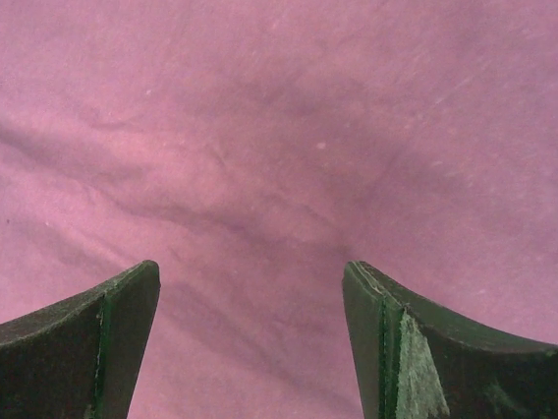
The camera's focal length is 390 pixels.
fingertips—the large purple cloth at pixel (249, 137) distance (inches)? Write numbers in words.

Three inches

